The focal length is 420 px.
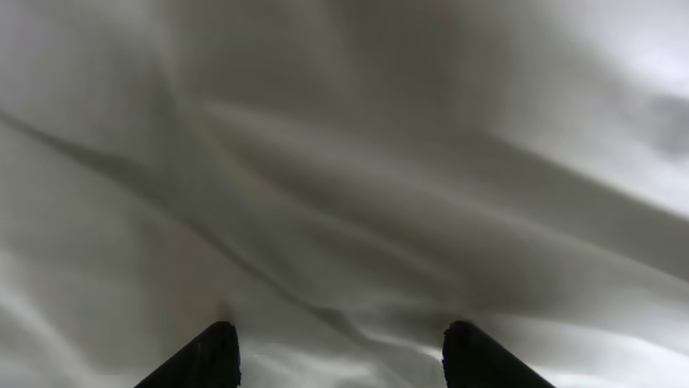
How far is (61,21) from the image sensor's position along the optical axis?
0.090 metres

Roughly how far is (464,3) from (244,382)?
0.352 feet

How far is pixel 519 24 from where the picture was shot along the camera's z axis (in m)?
0.092

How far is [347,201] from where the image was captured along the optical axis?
0.327ft

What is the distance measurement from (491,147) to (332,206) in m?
0.040

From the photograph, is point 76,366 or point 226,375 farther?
point 76,366

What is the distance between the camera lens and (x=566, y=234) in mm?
103

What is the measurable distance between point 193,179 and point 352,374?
64 mm

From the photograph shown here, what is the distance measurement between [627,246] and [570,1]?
2.39 inches

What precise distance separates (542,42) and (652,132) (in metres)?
0.035

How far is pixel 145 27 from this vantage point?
90mm

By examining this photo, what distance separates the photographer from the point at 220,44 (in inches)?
3.60

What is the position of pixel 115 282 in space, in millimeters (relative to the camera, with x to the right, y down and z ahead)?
(-57, 22, 102)

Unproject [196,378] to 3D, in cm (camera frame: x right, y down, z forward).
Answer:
(-2.5, 3.1, 6.9)

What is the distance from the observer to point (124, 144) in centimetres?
9.5

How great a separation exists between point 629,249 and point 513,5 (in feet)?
0.218

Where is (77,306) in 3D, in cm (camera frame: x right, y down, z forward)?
(-6.7, 2.8, 10.4)

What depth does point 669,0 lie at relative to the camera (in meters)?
0.092

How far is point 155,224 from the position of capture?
0.327 ft
